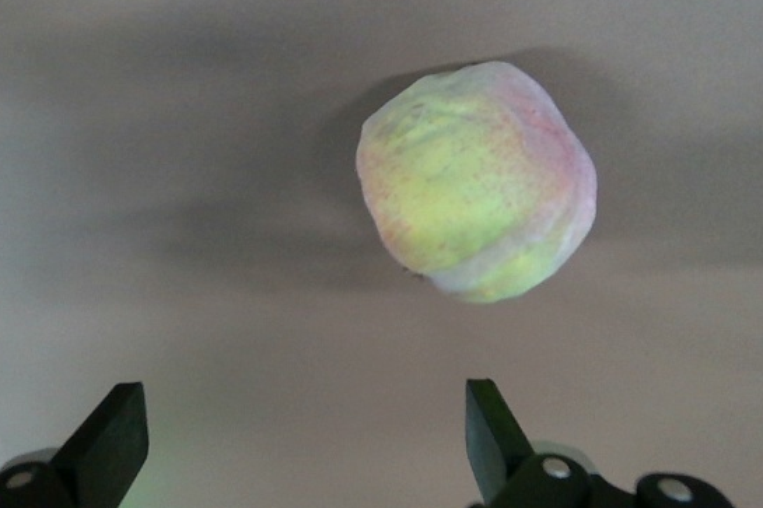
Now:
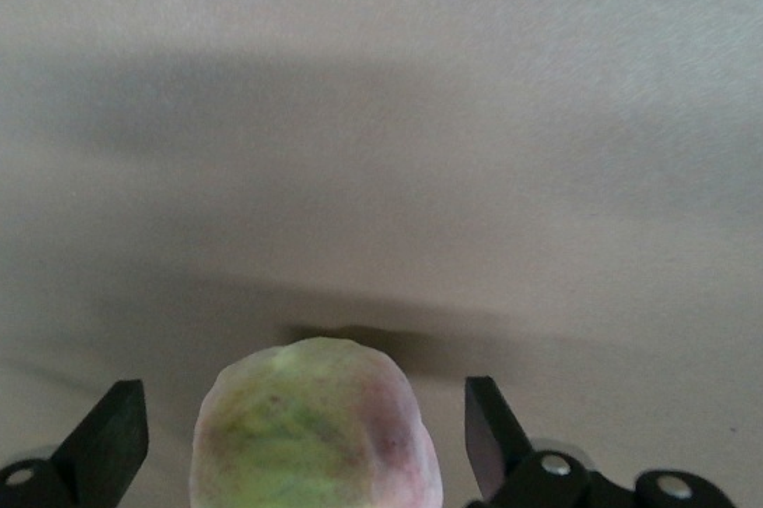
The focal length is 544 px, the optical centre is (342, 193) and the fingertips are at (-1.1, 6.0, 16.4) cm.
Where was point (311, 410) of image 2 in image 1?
[451, 102]
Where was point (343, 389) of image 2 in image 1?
[476, 82]
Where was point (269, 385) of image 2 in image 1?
[409, 102]
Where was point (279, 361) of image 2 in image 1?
[412, 85]
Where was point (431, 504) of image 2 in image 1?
[584, 162]
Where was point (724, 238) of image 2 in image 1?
out of view
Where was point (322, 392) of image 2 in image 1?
[458, 89]
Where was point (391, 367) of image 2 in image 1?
[515, 68]
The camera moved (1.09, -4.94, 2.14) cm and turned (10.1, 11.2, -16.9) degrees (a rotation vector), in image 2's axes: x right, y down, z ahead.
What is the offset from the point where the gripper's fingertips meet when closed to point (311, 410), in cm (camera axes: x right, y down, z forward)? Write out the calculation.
In image 1: (451, 102)
Lens distortion: small
Without the rotation = (451, 102) rotated by (-10.1, -11.2, 16.9) degrees = (351, 218)
Disparity in y = 218 − 410 = -192 px
Pixels from centre = 218 − 193 = 25 px
Depth = (focal length × move down − pixels from centre × move ahead) ÷ disparity = (544 × (-4.94) − 25 × 2.14) ÷ (-192) = (-2687.36 − 53.5) ÷ (-192) = -2740.86 ÷ (-192) = 14.3 cm
Right of the camera = (x − centre x) × depth ÷ focal length = (311 − 342) × 14.3 ÷ 544 = -0.8 cm
Down from the camera = (y − centre y) × depth ÷ focal length = (410 − 193) × 14.3 ÷ 544 = 5.7 cm
Offset = (right, down, depth) − fingertips = (-0.8, 5.7, 14.3) − (-1.1, 6.0, 16.4) = (0.3, -0.3, -2.1) cm
Between the fingers? yes
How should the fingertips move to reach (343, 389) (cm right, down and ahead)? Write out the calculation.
In image 1: (476, 82)
Lens distortion: small
Without the rotation = (476, 82) rotated by (-10.1, -11.2, 16.9) degrees = (378, 207)
Disparity in y = 207 − 389 = -182 px
Pixels from centre = 207 − 193 = 14 px
Depth = (focal length × move down − pixels from centre × move ahead) ÷ disparity = (544 × (-4.94) − 14 × 2.14) ÷ (-182) = (-2687.36 − 29.96) ÷ (-182) = -2717.32 ÷ (-182) = 14.9 cm
Right of the camera = (x − centre x) × depth ÷ focal length = (343 − 342) × 14.9 ÷ 544 = 0.0 cm
Down from the camera = (y − centre y) × depth ÷ focal length = (389 − 193) × 14.9 ÷ 544 = 5.4 cm
Offset = (right, down, depth) − fingertips = (0.0, 5.4, 14.9) − (-1.1, 6.0, 16.4) = (1.1, -0.6, -1.5) cm
Between the fingers? yes
